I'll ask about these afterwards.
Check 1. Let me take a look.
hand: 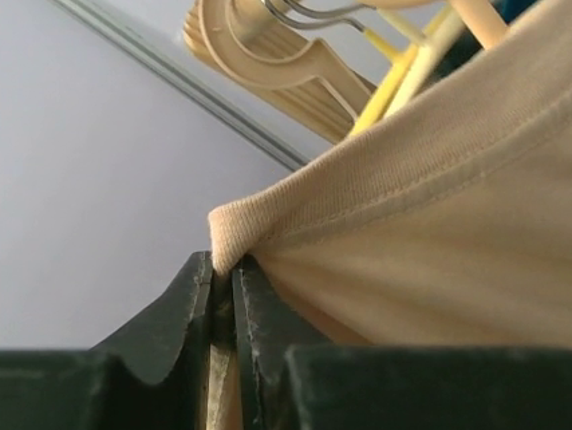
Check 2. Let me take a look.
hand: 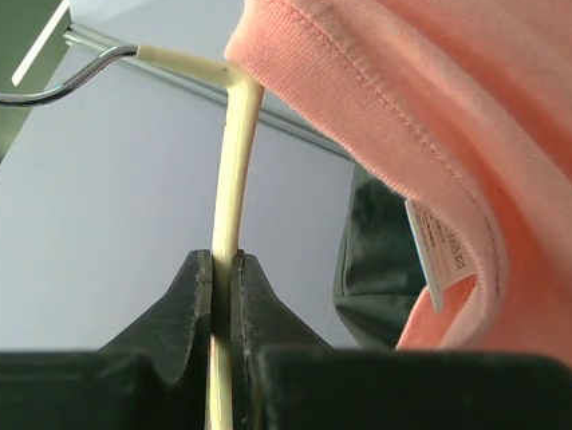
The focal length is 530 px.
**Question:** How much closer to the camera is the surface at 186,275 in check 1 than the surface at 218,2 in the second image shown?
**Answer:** 65.4 cm

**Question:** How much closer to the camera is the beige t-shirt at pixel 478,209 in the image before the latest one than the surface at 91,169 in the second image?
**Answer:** 75.3 cm

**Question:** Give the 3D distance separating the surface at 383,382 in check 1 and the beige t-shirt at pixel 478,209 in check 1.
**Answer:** 12.2 cm

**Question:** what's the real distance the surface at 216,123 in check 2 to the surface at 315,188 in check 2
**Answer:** 22.1 cm

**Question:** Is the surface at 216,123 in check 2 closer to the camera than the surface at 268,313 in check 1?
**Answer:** no

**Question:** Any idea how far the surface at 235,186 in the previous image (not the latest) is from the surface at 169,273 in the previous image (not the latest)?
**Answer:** 19.1 cm

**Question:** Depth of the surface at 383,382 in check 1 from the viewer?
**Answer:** 3.4 cm

